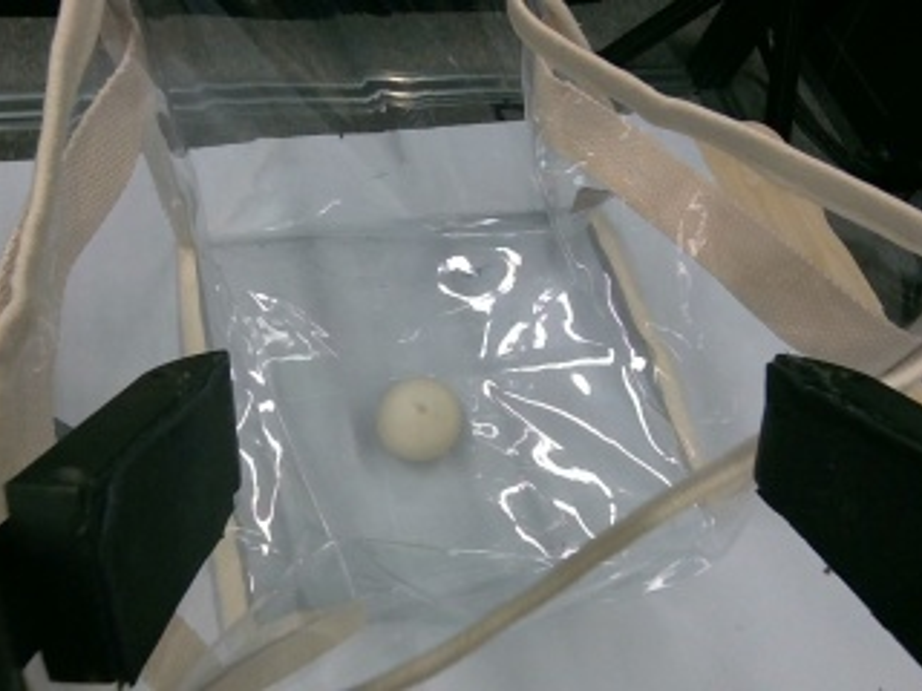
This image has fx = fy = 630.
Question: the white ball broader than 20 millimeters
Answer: yes

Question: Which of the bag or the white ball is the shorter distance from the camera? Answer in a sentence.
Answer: The nearer one is the white ball.

